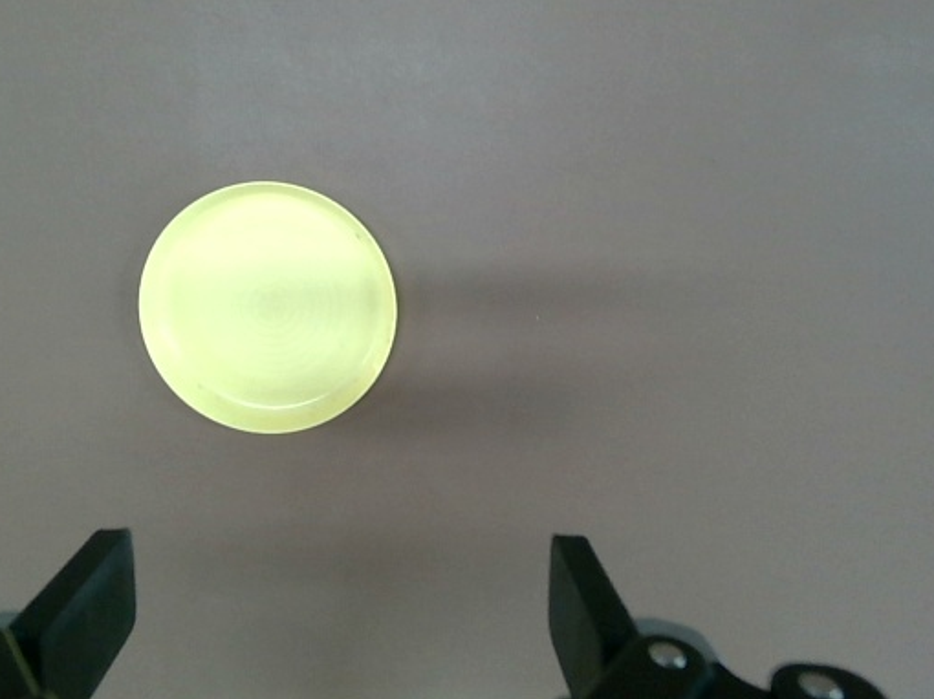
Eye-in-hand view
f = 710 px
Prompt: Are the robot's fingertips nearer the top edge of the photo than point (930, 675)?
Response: Yes.

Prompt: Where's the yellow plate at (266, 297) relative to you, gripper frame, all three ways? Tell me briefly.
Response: Roughly 8.1 cm left, 1.4 cm up and 36.6 cm forward.

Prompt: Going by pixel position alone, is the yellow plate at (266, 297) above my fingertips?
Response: Yes.

